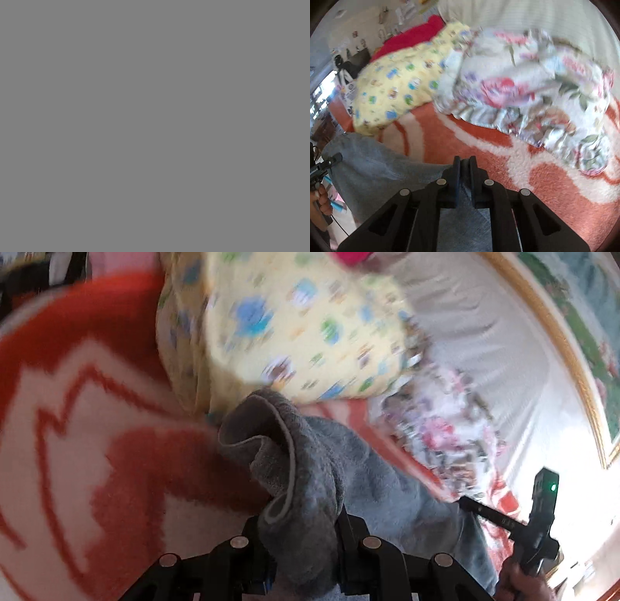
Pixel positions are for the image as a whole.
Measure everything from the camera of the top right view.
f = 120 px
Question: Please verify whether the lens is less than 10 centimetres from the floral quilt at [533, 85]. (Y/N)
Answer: N

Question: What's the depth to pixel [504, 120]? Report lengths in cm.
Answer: 21.9

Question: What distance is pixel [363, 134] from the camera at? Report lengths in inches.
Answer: 10.5

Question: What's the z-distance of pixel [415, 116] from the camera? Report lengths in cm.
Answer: 29.8

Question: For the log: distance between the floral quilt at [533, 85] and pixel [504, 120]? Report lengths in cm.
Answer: 8.7

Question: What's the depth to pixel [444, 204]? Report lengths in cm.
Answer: 6.9

